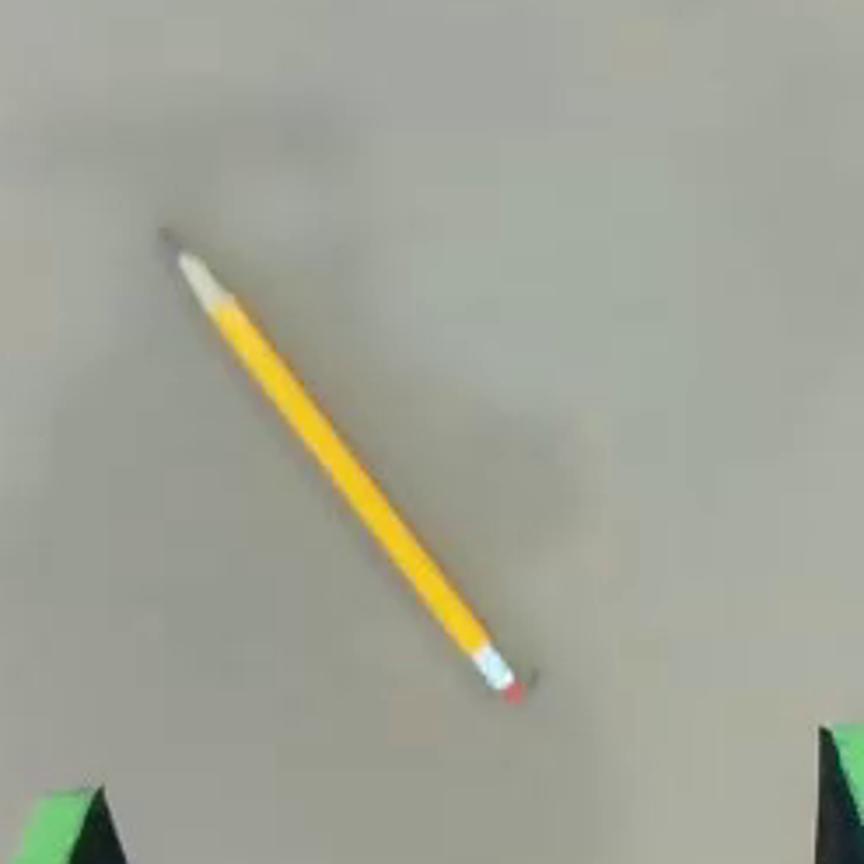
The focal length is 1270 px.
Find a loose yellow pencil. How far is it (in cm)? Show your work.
Location: (348, 473)
Opposite edges: (167, 236), (517, 700)
Size in pixels = sqrt((517 - 167)^2 + (700 - 236)^2) = 581 px
Physical size: about 16.2 cm
Distance = focal length * physical size / size in pixels = 1270 * 16.2 / 581 = 35.4 cm
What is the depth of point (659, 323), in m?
0.347
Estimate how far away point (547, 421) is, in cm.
34.8
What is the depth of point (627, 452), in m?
0.351
